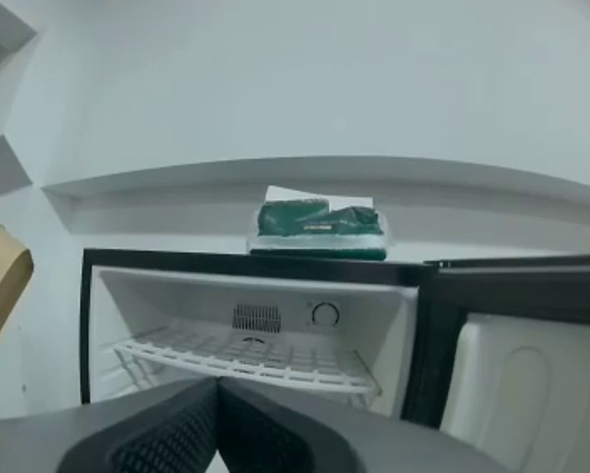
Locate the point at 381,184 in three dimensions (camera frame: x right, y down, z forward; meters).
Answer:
(0.230, -0.135, 0.676)

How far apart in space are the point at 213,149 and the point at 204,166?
0.154 ft

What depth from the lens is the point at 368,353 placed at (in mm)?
326

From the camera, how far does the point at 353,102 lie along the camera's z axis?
559 millimetres

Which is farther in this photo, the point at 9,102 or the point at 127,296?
the point at 9,102

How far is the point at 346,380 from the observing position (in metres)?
0.283

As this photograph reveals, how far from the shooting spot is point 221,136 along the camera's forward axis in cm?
56.1

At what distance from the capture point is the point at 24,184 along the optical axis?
56.3 centimetres

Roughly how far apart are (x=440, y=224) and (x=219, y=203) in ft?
1.956

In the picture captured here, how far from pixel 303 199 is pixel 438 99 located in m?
0.467

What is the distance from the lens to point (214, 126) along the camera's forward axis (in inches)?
22.29

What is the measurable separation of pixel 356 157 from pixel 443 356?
1.493 ft

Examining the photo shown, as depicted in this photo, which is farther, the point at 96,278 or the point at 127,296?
the point at 127,296

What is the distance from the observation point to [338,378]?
287 mm

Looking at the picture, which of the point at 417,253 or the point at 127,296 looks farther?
the point at 417,253

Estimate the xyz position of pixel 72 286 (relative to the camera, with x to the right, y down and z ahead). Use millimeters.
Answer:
(-811, 179, 687)

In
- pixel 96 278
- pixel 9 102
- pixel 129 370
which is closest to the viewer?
pixel 96 278

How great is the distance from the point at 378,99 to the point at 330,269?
0.493 meters

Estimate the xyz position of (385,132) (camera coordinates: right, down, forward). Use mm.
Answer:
(201, -222, 545)

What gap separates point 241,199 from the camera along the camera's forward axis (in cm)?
69.1

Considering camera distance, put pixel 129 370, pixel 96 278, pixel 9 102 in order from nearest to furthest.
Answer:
pixel 96 278 < pixel 129 370 < pixel 9 102

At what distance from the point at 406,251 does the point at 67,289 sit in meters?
1.139

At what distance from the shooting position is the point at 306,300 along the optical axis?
0.447 m
